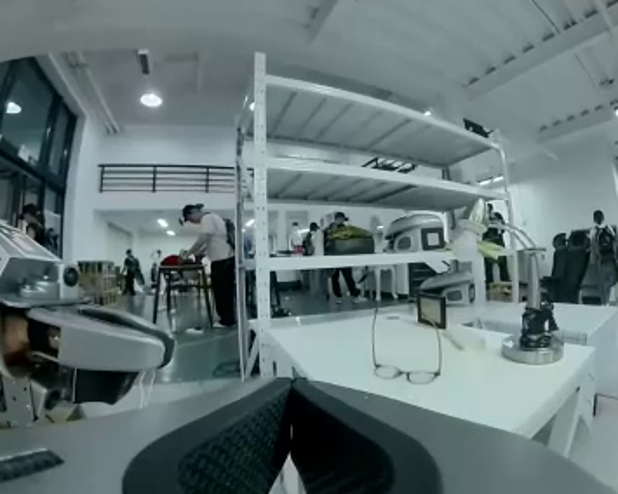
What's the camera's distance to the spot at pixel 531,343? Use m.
It's roughly 0.476 metres from the lens.

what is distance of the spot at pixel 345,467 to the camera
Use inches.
Depth: 2.6 inches.

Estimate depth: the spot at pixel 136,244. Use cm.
I'd say 549.7 centimetres.

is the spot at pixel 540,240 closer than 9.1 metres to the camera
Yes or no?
Yes

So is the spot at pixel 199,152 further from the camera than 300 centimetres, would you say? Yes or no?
Yes

